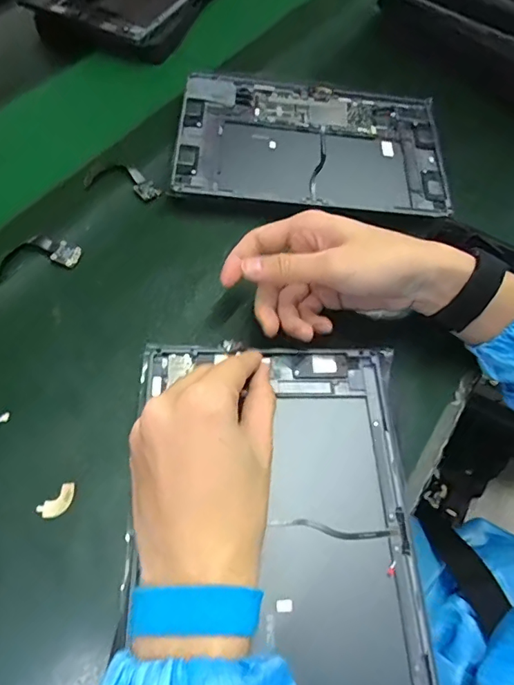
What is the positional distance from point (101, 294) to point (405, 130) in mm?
347

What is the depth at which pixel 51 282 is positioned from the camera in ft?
1.286

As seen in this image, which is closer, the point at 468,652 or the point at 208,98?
the point at 468,652

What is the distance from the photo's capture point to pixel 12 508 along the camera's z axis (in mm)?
307

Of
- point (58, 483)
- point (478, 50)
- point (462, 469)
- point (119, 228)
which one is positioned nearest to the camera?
point (58, 483)

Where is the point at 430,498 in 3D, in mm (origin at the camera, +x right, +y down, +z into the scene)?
(331, 300, 934)

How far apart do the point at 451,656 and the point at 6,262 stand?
442 mm

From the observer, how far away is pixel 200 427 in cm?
22.5

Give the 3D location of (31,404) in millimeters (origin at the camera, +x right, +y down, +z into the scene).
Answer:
(-158, 44, 342)

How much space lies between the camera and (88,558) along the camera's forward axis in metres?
0.295

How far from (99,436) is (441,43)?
0.580 m

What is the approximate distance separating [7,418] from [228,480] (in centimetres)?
19.1

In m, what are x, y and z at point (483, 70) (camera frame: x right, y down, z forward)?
(0.260, -0.311, 0.559)

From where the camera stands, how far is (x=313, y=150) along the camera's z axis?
480 millimetres

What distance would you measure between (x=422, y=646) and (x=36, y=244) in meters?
0.387

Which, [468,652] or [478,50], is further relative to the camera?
[478,50]

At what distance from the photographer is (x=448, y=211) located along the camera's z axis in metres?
0.447

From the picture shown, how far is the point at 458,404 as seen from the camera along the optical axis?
14.59 inches

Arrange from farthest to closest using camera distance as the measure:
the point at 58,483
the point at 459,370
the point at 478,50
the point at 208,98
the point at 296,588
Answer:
the point at 478,50 → the point at 208,98 → the point at 459,370 → the point at 58,483 → the point at 296,588

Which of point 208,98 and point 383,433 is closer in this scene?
point 383,433

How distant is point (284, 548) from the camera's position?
298 mm

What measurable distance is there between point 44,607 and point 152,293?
0.768ft

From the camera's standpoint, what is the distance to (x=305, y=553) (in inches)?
11.72
